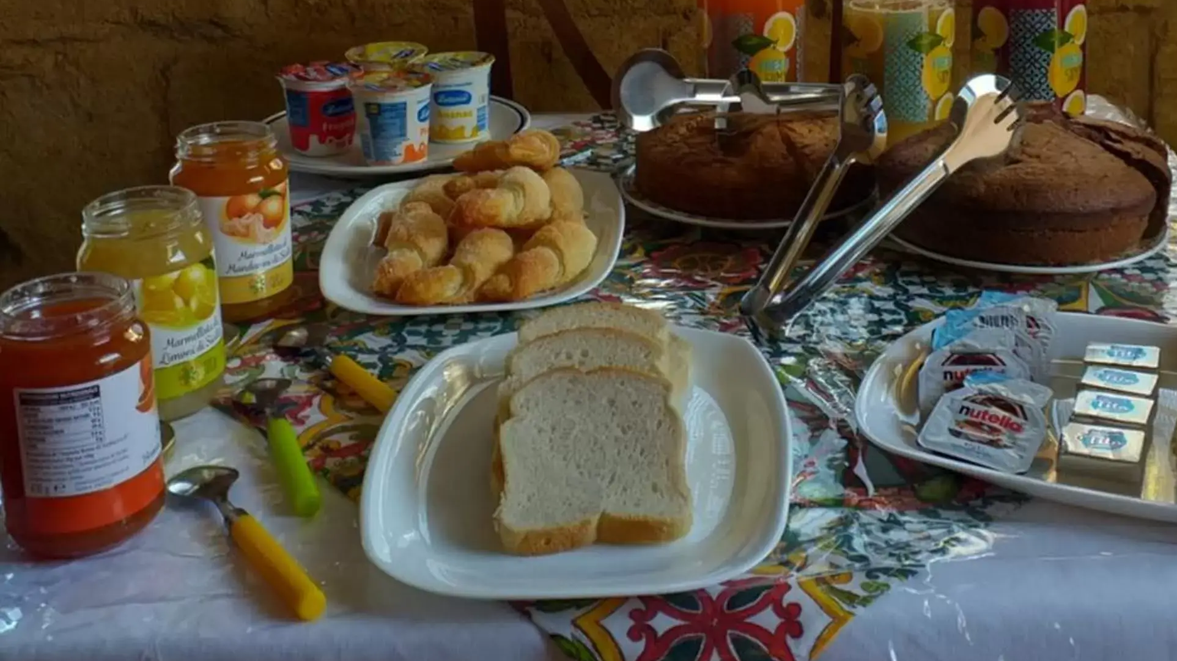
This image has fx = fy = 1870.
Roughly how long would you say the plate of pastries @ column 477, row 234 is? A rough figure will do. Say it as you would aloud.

twenty-three centimetres

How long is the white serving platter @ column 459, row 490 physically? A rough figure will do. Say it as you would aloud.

twenty-five centimetres

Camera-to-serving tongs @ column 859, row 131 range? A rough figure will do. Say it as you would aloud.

one hundred forty-two centimetres

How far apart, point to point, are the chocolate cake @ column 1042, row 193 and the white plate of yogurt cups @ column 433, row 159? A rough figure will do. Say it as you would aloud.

fifty-six centimetres

